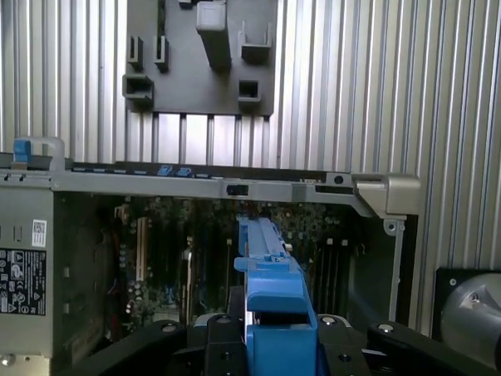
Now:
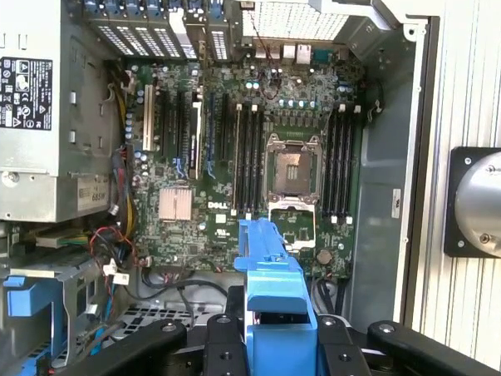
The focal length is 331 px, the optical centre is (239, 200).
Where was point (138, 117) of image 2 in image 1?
[131, 245]
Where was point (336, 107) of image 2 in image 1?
[324, 240]
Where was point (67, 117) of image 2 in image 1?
[61, 292]
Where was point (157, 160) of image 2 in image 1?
[150, 285]
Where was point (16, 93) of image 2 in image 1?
[11, 281]
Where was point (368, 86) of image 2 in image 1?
[355, 219]
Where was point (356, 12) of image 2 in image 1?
[339, 200]
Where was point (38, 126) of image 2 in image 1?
[33, 312]
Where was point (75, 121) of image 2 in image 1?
[68, 291]
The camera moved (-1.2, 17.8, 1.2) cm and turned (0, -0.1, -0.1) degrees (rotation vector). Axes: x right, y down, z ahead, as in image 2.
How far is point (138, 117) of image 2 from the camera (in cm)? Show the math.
Match in image 1: (131, 245)
Lens distortion: small
Corrected for the turn = (131, 245) rotated by (0, 0.1, 0.1) degrees = (132, 245)
Shift in y = 245 - 117 = 128 px
Pixels from centre = 245 - 200 = 45 px
Depth = (focal length × move down - pixels from centre × move ahead) / shift = (331 × 17.8 - 45 × 1.2) / 128 = (5891.8 - 54) / 128 = 5837.8 / 128 = 45.6 cm
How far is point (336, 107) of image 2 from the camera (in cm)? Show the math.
Match in image 1: (324, 240)
Lens distortion: small
Corrected for the turn = (324, 240) rotated by (0, 0.1, 0.1) degrees = (325, 240)
Shift in y = 240 - 107 = 133 px
Pixels from centre = 240 - 200 = 40 px
Depth = (focal length × move down - pixels from centre × move ahead) / shift = (331 × 17.8 - 40 × 1.2) / 133 = (5891.8 - 48) / 133 = 5843.8 / 133 = 43.9 cm
